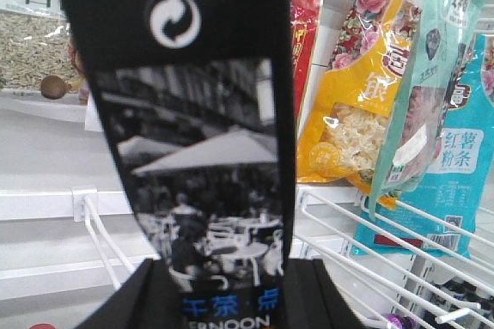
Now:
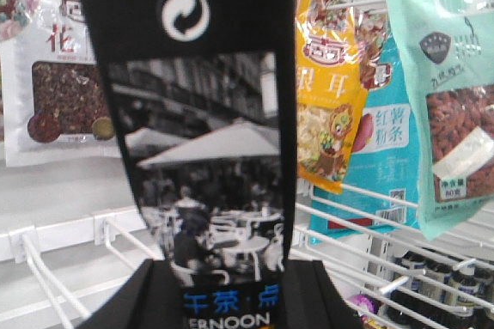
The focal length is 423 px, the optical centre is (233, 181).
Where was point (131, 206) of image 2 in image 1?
hidden
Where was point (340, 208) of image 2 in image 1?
[391, 224]
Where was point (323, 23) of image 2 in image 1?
[407, 35]
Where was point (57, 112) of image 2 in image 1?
hidden
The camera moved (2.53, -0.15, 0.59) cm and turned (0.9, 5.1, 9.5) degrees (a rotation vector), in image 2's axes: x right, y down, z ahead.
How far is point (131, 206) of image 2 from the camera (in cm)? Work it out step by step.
Match in image 1: hidden, so can't triangulate
Depth by eye ~ 55.0 cm
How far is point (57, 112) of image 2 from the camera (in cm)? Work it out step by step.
Match in image 1: hidden, so can't triangulate
Depth by eye ~ 38.0 cm
